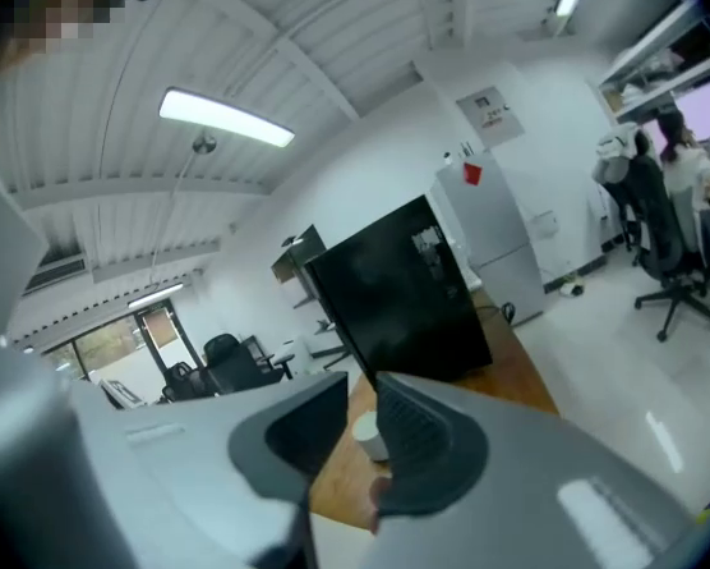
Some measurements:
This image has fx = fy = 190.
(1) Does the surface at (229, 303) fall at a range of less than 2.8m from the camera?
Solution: Nope
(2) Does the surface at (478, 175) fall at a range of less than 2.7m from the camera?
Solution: Yep
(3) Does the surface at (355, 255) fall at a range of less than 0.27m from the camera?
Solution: Nope
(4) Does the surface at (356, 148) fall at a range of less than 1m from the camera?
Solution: Nope
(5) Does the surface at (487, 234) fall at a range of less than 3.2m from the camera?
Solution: Yep
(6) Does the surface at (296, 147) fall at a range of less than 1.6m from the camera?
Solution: Nope
